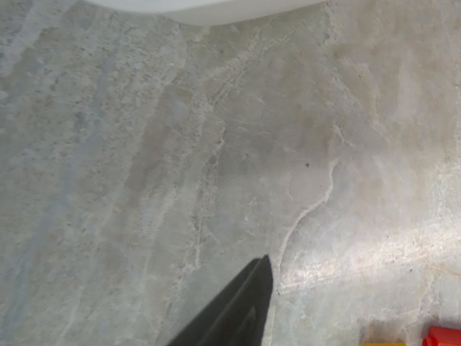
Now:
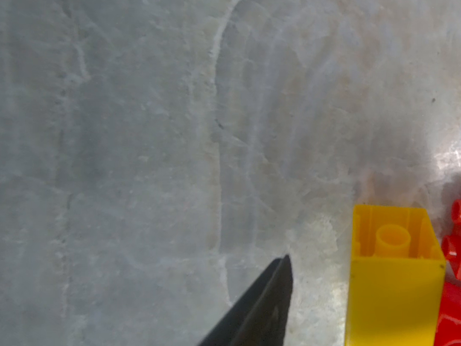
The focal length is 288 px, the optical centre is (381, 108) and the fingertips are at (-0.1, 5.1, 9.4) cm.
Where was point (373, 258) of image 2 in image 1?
out of view
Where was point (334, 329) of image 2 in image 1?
out of view
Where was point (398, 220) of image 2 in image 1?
out of view
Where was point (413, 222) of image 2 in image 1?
out of view
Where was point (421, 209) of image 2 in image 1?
[403, 344]
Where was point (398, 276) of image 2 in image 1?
out of view
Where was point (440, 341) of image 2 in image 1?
out of view
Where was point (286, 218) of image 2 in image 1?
out of view
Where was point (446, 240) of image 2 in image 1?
out of view
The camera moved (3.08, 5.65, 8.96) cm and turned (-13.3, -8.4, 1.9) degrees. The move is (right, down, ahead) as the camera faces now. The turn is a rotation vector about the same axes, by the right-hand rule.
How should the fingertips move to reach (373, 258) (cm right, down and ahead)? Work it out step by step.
Same point in image 1: out of view, so can't triangulate
Depth ≈ 9.4 cm
Right of the camera ≈ -0.3 cm
Down from the camera ≈ 4.6 cm
Offset = (right, down, depth) - fingertips = (-0.3, 4.6, 9.4) - (-0.1, 5.1, 9.4) = (-0.2, -0.5, 0.0) cm
If I closed now, would that point be between the fingertips? yes
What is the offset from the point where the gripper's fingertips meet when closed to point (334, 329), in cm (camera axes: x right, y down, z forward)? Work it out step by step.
Same point in image 1: out of view, so can't triangulate
Depth ≈ 13.5 cm
Right of the camera ≈ -2.2 cm
Down from the camera ≈ 9.7 cm
Offset = (right, down, depth) - fingertips = (-2.2, 9.7, 13.5) - (-0.1, 5.1, 9.4) = (-2.1, 4.6, 4.1) cm
If I closed now, would that point be between the fingertips? no
